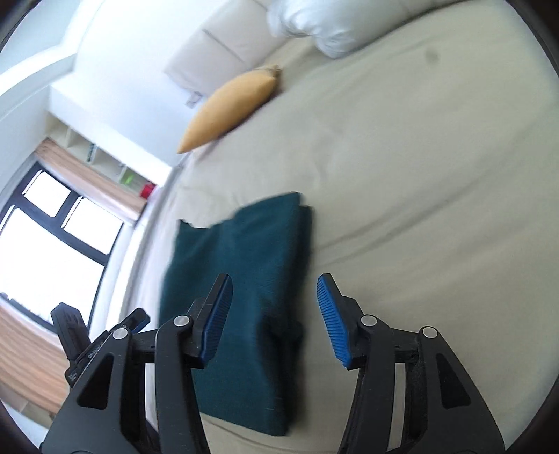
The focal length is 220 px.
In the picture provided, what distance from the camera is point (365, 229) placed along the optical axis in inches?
7.97

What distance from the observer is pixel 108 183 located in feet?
6.69

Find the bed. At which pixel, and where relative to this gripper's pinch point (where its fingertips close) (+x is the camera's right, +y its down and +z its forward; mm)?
[419, 209], offset (131, -52, 40)

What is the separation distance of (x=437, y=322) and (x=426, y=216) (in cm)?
9.3

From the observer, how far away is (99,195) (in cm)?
197.6

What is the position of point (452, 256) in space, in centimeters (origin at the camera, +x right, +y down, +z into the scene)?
(14.1, 2.4, 13.0)

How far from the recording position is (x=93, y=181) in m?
1.89

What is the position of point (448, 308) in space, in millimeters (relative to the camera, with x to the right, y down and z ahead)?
(128, 61, 116)

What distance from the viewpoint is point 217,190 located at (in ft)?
1.72

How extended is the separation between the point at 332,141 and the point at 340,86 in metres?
0.18

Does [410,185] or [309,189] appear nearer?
[410,185]

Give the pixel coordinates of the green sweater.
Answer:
(244, 279)

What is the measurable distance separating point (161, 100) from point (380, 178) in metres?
2.21

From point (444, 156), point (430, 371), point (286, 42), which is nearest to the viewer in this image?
point (430, 371)

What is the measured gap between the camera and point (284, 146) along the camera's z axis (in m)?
0.40

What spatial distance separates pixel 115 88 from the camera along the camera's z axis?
1.37 metres

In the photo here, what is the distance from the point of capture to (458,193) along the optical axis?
14.4cm

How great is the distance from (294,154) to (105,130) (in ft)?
7.48

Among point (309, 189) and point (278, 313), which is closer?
point (278, 313)
